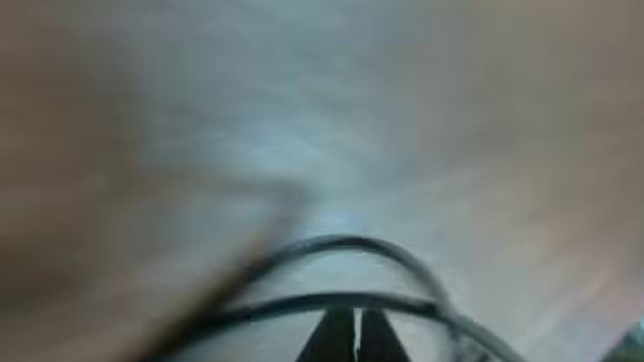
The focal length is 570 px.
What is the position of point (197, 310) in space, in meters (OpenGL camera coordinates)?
(-0.027, -0.028, -0.128)

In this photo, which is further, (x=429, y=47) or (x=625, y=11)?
(x=625, y=11)

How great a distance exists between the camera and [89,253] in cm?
10.2

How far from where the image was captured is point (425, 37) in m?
0.136

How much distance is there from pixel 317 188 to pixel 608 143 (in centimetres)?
19.5

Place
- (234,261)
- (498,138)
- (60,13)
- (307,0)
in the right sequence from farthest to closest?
(498,138)
(234,261)
(307,0)
(60,13)

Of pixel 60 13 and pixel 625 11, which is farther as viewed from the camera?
pixel 625 11

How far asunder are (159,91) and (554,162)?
0.603ft

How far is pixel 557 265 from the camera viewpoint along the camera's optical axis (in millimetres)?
299

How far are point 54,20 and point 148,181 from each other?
33 mm

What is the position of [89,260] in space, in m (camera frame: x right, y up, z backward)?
(-0.040, -0.014, -0.103)

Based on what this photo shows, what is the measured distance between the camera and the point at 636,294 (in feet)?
1.712

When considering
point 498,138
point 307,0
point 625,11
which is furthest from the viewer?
point 625,11

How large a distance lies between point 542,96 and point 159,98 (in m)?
0.145

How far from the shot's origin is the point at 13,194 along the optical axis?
0.088m

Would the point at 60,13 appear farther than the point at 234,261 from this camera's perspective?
No

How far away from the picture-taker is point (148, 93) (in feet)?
0.311

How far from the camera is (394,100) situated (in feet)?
0.458

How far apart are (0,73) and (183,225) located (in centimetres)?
4.5

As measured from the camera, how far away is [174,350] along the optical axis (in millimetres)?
129

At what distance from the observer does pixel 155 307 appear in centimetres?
11.9

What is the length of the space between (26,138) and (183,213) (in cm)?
3.3

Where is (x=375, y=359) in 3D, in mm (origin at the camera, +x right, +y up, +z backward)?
(7, -23, -74)
